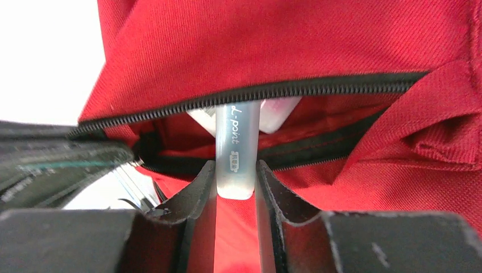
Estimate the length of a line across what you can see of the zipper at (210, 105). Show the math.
Actual size ≈ 13.7 cm
Opposite edges: (79, 124), (423, 76)
Size in the image = √((423 − 79)² + (124 − 76)²) = 347 px
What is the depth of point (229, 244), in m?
0.234
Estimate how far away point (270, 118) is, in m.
0.152
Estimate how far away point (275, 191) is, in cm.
9.5
